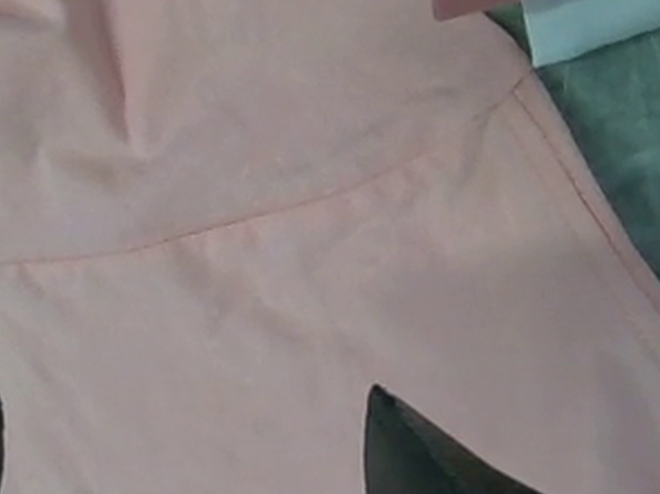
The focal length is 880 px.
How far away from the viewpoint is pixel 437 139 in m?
0.240

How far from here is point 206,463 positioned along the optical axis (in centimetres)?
26.9

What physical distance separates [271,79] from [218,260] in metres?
0.055

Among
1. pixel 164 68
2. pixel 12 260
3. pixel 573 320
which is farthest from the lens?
pixel 12 260

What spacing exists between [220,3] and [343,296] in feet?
0.293

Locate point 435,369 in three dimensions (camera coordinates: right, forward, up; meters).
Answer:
(0.028, 0.247, -0.034)

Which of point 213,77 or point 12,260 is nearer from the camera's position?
point 213,77

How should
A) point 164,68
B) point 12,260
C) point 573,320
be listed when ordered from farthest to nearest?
point 12,260
point 164,68
point 573,320

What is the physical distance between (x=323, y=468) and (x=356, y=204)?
0.078 m

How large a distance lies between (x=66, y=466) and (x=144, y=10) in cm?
14.9

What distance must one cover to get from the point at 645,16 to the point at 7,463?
23.4cm

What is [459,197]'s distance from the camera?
0.789ft

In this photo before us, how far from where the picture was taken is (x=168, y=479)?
273 millimetres

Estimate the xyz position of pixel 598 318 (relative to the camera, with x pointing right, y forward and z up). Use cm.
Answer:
(6.8, 23.5, -1.9)

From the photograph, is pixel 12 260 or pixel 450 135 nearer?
pixel 450 135

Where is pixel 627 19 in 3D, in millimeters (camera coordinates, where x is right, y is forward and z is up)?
(66, 212, 51)

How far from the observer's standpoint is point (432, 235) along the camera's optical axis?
244mm

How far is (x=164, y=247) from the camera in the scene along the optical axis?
264 millimetres

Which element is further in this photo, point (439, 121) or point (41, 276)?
point (41, 276)

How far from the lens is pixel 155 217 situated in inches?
10.38

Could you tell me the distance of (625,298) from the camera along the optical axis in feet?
0.764

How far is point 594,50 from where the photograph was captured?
0.229 metres

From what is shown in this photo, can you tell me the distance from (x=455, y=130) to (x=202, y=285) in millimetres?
85
